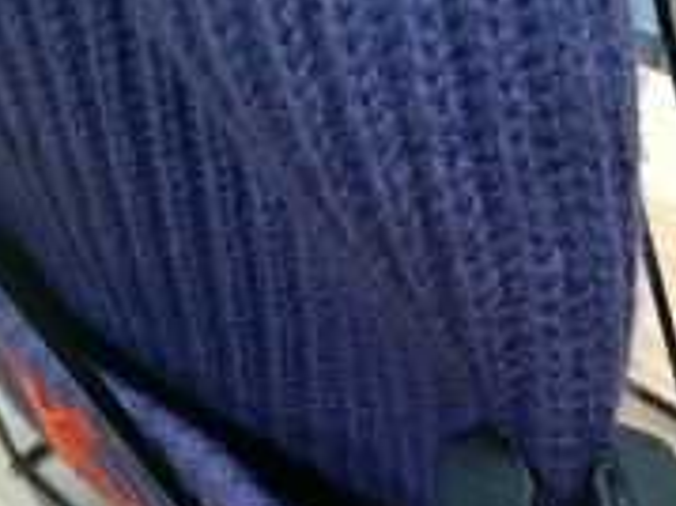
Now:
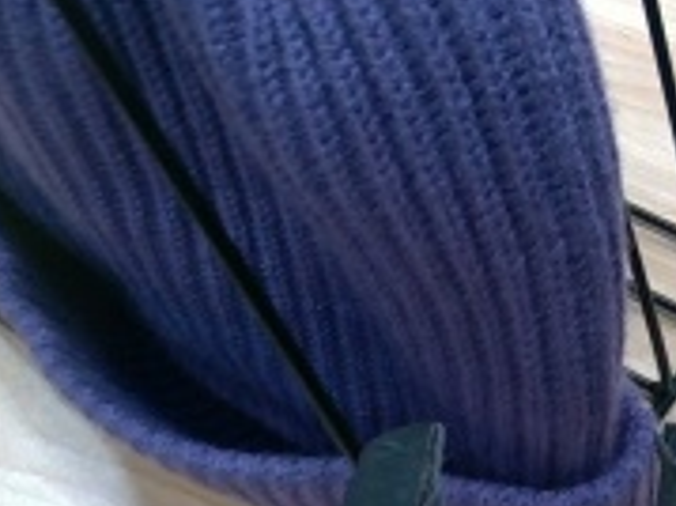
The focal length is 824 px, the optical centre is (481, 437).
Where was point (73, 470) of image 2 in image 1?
out of view
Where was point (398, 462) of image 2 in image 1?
on the gripper
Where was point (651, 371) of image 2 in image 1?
out of view
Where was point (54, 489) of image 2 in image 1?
out of view
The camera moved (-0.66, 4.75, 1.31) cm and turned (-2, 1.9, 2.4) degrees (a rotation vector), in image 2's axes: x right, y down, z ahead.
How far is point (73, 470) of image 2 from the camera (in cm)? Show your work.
Same point in image 1: out of view, so can't triangulate
Estimated depth ~ 22.1 cm
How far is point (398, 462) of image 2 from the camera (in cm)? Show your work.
Same point in image 1: it moves with the camera, so can't triangulate
Estimated depth ~ 9.3 cm
